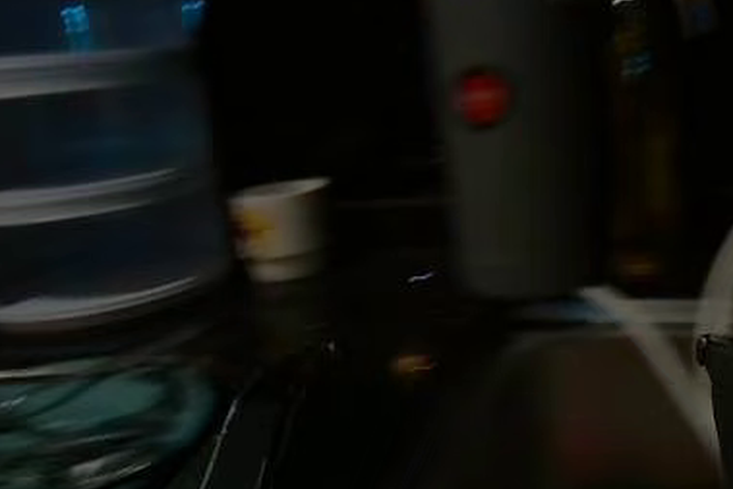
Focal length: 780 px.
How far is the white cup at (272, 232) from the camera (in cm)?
70.7
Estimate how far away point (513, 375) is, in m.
0.576
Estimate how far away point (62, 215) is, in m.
0.632
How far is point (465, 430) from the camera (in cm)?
48.9
